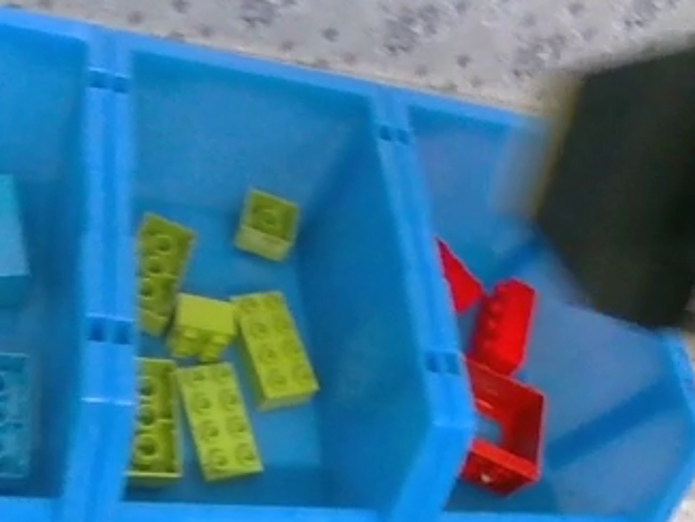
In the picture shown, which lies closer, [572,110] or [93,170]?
[572,110]

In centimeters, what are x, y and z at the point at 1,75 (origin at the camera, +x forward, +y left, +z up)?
(40.8, 17.1, 9.2)

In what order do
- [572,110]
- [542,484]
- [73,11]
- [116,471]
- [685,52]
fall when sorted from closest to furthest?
[685,52] → [572,110] → [116,471] → [542,484] → [73,11]

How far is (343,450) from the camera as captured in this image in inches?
17.15

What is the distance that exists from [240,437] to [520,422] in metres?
0.175

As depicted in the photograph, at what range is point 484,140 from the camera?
1.680 ft

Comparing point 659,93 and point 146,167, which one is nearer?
point 659,93

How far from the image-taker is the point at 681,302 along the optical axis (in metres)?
0.192

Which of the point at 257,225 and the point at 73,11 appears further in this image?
the point at 73,11

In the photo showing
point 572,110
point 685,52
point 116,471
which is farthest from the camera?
point 116,471

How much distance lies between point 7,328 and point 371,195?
0.662 ft

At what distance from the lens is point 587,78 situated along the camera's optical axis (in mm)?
202

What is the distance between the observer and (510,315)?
1.755 ft

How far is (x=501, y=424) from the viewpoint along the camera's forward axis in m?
0.512

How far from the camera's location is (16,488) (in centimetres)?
36.7

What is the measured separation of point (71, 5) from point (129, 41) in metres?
0.191

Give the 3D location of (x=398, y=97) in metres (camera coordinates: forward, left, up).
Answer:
(0.477, -0.026, 0.087)

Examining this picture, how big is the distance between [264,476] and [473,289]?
19.1 centimetres

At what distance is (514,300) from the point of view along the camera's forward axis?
1.783ft

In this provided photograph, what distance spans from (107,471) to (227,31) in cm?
39.4

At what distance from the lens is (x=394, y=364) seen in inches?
15.80

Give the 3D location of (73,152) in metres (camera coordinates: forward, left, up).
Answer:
(0.400, 0.132, 0.052)

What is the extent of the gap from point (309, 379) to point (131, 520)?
0.145m
